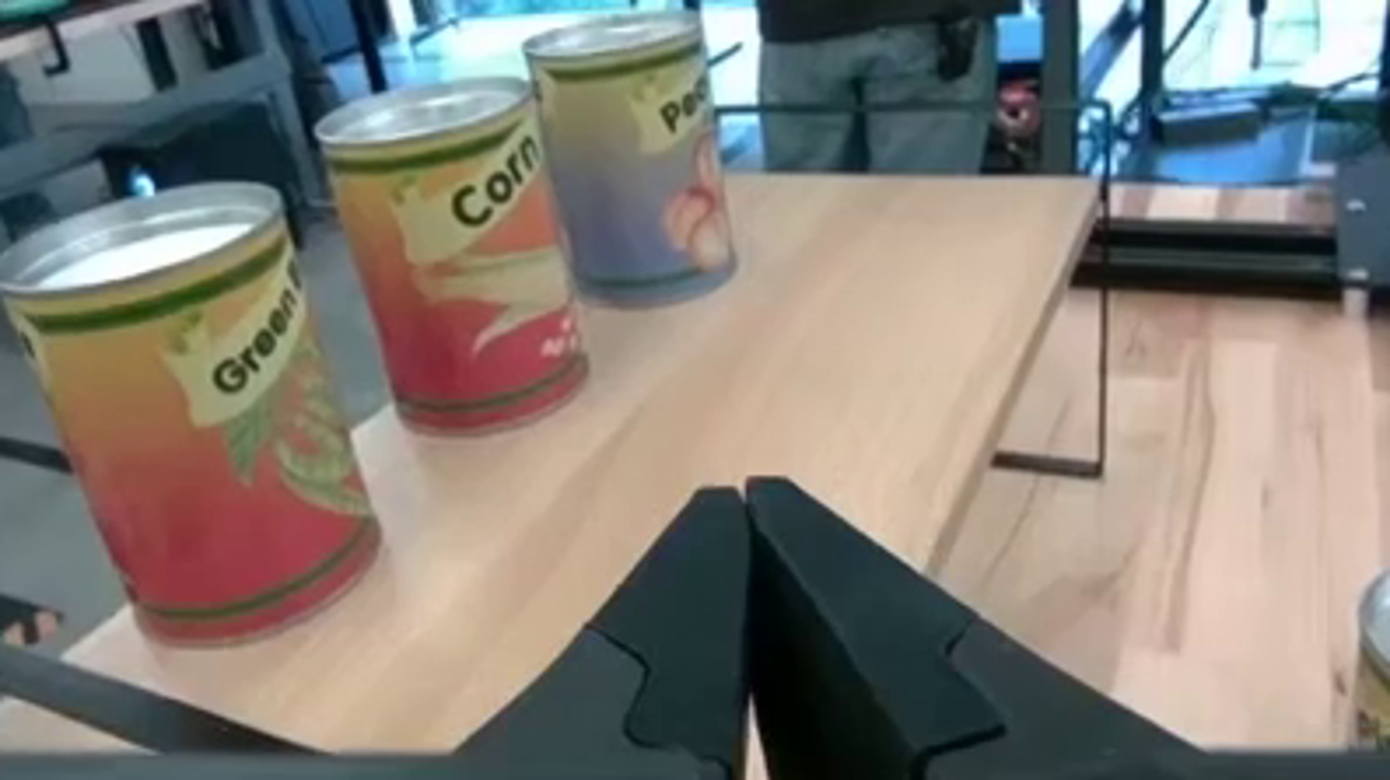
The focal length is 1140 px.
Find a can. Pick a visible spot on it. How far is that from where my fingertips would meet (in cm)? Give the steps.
Where the fingertips would meet: pixel (736, 530), depth ≈ 11.0 cm
Can: pixel (155, 302), depth ≈ 24.5 cm
Ahead = object depth − fingertip depth = 24.5 − 11.0 = 13.5 cm
Right of the fingertips ≈ -11.3 cm
Down from the fingertips ≈ -2.5 cm
Total distance = √(ahead² + right² + down²) = √(13.5² + (-11.3)² + (-2.5)²) = 17.8 cm
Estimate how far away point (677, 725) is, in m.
0.06
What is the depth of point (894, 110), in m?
1.43
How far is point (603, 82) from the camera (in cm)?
39.5
